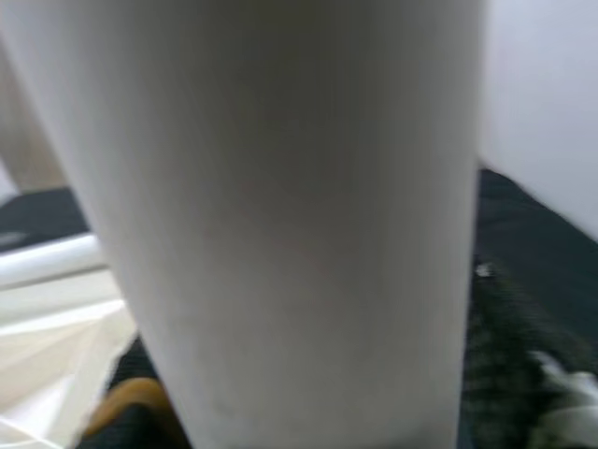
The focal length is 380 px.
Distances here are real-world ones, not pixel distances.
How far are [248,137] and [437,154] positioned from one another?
0.072ft

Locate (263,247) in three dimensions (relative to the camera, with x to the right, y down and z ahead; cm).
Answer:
(-0.4, 0.3, 4.6)

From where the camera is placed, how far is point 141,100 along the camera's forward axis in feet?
0.130

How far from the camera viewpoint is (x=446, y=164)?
1.78 inches

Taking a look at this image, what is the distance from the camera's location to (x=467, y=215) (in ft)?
0.173

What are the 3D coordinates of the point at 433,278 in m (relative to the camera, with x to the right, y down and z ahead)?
(0.018, 0.008, 0.051)

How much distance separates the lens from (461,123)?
0.147ft

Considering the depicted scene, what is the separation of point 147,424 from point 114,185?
0.127 feet

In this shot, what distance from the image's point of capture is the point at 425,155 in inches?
1.70

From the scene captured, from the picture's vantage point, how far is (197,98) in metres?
0.039

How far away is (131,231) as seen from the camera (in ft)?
0.160

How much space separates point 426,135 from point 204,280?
0.105ft

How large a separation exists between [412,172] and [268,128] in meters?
0.017

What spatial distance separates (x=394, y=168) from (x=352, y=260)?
0.012 m

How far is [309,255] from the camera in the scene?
0.151ft

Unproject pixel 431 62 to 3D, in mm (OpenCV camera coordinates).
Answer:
(14, -17, 40)

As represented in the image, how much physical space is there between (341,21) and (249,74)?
1.0 centimetres

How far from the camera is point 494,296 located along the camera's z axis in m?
0.063
